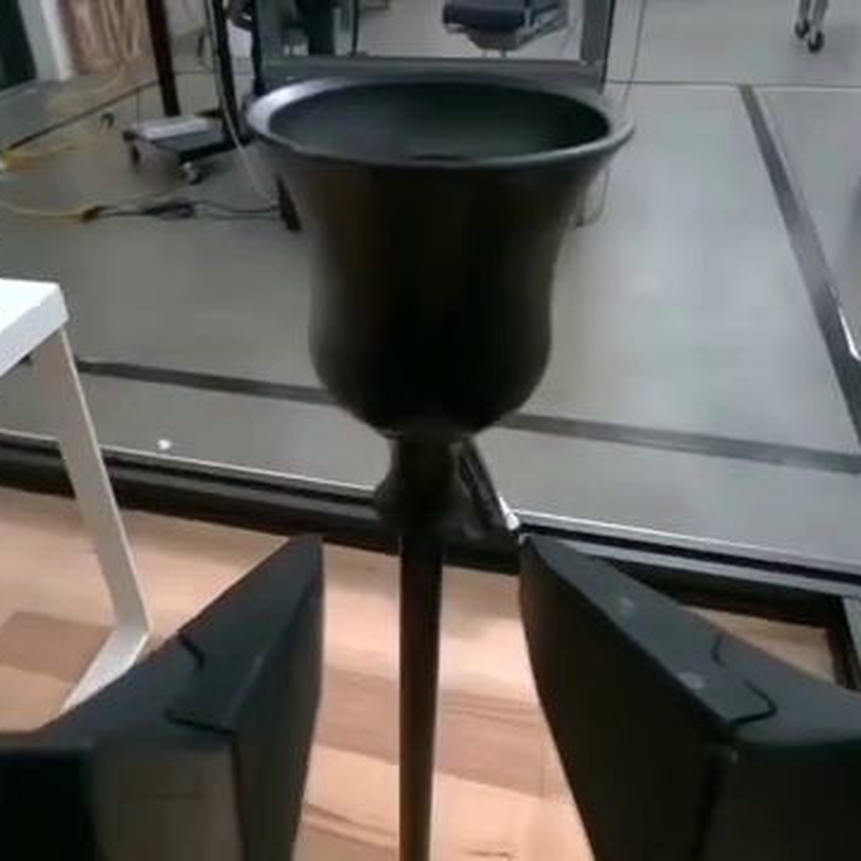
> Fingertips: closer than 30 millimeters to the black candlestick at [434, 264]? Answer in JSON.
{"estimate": false}
